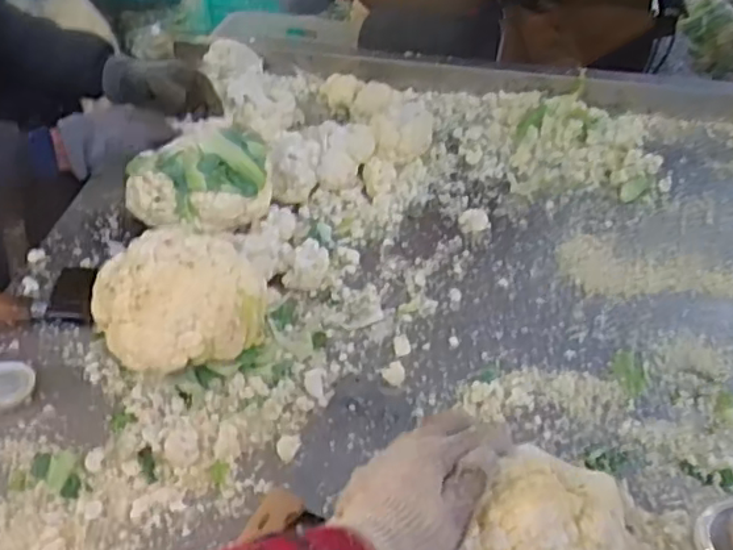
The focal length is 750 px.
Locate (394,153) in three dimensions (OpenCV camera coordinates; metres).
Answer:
(0.041, -0.180, 1.109)

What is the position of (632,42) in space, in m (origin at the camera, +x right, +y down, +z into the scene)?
(0.477, -0.417, 1.352)

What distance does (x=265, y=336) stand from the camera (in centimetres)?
84.6

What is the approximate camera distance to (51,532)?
663 mm

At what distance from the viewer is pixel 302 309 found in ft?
2.94

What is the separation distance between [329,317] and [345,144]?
0.32 meters

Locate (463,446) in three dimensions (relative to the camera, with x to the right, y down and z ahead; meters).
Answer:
(0.072, 0.127, 0.555)

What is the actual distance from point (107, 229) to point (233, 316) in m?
0.34

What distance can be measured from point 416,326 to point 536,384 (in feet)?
0.50

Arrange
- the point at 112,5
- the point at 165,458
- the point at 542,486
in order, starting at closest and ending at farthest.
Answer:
the point at 542,486, the point at 165,458, the point at 112,5

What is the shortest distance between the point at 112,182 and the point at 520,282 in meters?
0.56

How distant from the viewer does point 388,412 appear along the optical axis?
0.79 m

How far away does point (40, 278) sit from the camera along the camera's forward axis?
915 mm

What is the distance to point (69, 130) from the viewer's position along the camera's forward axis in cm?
96.2

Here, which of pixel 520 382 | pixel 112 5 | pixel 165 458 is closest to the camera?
pixel 165 458

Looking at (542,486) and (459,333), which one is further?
(459,333)

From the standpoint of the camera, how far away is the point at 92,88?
1173 mm

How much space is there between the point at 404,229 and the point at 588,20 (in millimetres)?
540

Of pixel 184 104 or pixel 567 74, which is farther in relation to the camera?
pixel 567 74

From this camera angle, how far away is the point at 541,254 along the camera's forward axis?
100.4cm

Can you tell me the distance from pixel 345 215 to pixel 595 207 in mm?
371

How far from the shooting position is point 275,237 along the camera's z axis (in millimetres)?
947

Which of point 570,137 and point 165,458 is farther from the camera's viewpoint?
point 570,137
